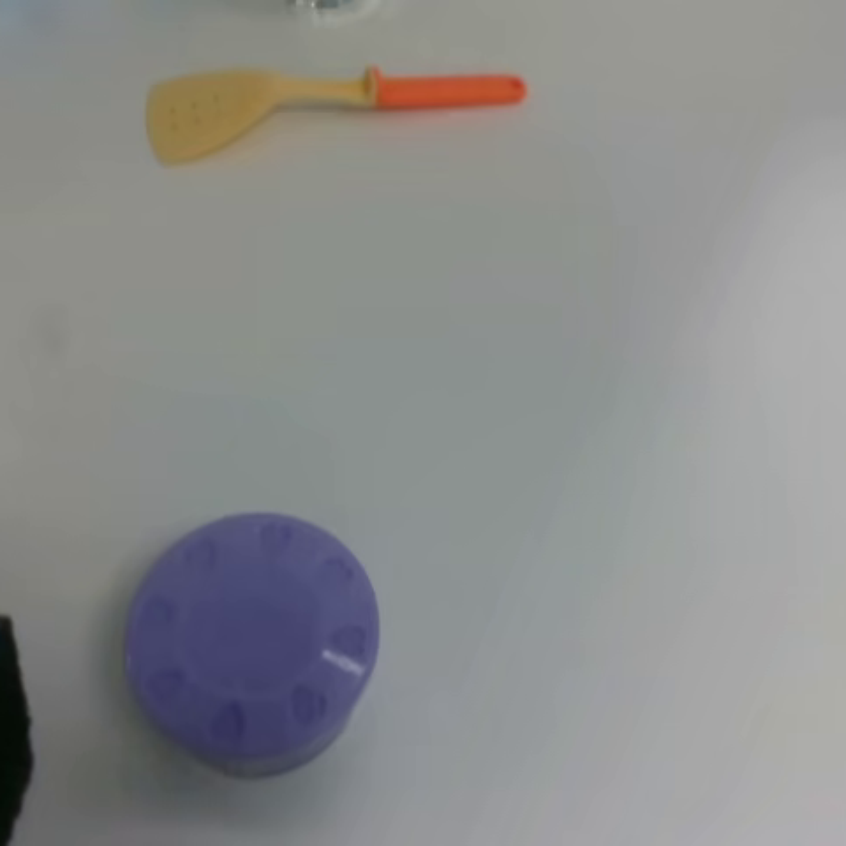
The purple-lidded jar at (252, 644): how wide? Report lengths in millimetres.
roughly 75 millimetres
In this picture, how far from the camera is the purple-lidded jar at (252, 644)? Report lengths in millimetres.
roughly 324 millimetres
